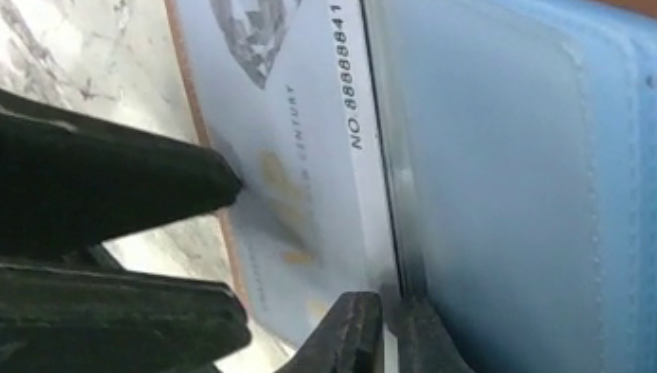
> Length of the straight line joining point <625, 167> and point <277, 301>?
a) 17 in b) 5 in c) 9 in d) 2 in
b)
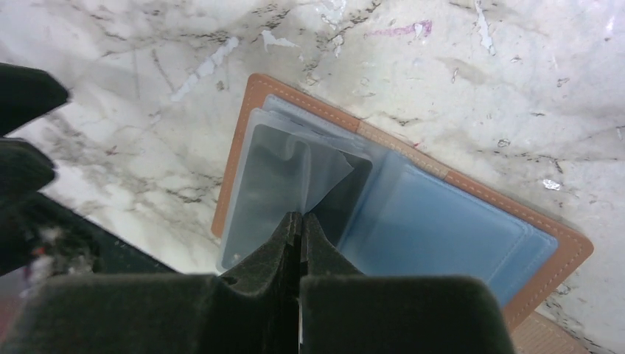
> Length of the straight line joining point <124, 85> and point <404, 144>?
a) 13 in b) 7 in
b)
